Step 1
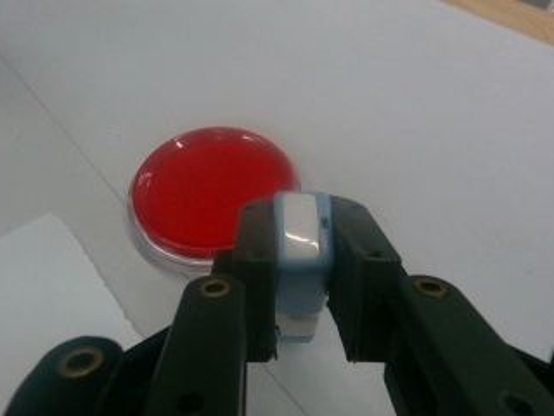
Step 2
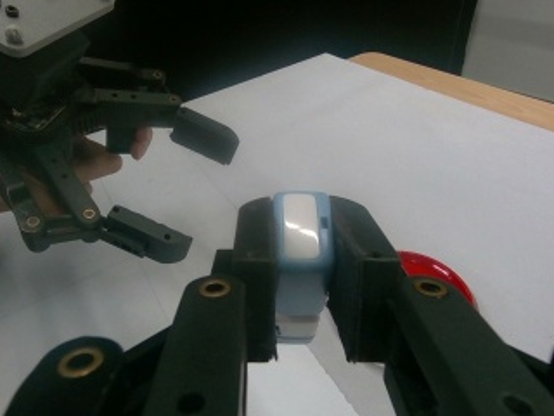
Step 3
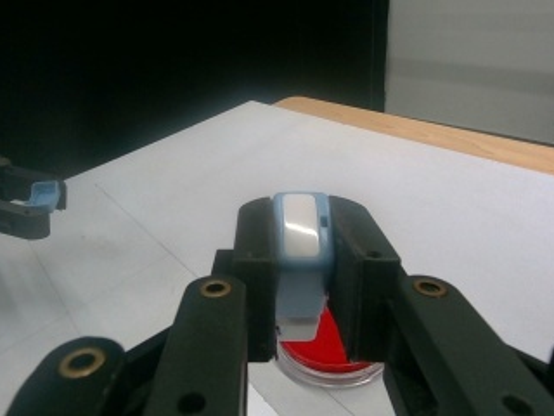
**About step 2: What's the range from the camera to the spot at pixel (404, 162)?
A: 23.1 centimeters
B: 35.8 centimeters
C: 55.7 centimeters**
B: 35.8 centimeters

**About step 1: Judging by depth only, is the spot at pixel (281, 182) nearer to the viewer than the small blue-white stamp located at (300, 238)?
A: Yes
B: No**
B: No

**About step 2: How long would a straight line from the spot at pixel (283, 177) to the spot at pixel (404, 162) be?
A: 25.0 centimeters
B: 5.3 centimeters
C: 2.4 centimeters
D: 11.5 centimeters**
D: 11.5 centimeters

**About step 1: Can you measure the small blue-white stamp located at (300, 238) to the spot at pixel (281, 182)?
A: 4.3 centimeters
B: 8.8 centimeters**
B: 8.8 centimeters

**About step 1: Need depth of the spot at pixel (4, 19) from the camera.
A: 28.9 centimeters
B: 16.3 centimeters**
A: 28.9 centimeters

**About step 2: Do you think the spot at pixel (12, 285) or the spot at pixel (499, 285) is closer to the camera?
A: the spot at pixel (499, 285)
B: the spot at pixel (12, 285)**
A: the spot at pixel (499, 285)

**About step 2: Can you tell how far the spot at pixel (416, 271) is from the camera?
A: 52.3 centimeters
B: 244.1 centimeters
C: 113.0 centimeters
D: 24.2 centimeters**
D: 24.2 centimeters

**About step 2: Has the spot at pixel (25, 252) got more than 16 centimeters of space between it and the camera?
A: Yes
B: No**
A: Yes

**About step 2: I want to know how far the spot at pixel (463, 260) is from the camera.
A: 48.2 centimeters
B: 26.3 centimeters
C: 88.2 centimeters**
B: 26.3 centimeters

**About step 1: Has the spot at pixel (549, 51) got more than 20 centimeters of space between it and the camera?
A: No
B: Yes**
B: Yes

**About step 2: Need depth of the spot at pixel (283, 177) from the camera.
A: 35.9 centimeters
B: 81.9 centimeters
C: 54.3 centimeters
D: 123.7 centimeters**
A: 35.9 centimeters

